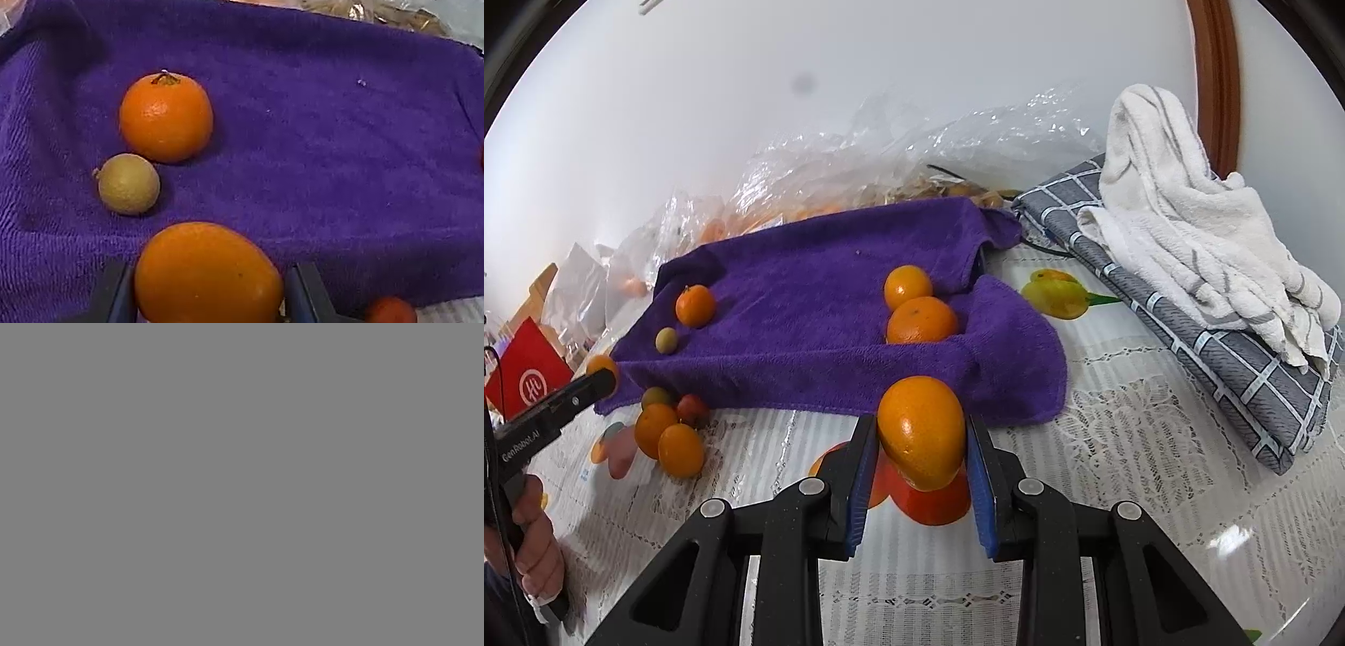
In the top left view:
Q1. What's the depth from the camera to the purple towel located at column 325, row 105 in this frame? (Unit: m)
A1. 0.305

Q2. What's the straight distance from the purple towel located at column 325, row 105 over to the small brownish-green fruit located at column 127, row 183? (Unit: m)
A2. 0.159

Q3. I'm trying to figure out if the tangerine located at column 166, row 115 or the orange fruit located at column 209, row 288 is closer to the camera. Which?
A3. orange fruit

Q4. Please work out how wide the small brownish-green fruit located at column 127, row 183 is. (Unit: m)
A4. 0.025

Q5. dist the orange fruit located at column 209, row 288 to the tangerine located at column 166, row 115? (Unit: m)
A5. 0.116

